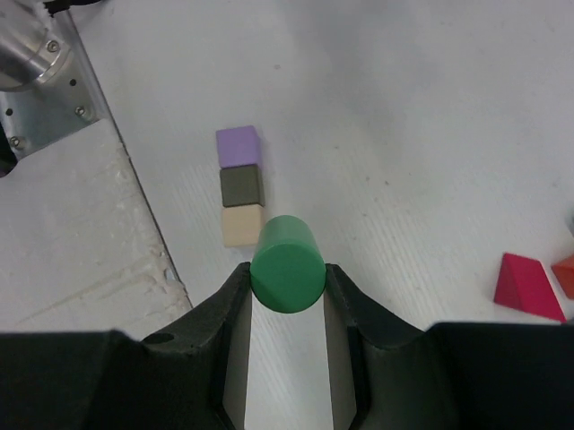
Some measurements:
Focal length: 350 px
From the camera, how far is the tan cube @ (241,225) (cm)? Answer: The tan cube @ (241,225) sits about 26.0 cm away.
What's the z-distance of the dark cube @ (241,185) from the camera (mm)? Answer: Looks like 262 mm.
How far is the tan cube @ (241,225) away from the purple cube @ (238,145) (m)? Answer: Just about 0.060 m.
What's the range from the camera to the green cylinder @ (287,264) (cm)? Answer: Close to 13.6 cm.
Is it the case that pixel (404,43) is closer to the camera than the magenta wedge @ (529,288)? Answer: No.
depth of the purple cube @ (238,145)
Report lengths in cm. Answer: Estimated at 26.4 cm.
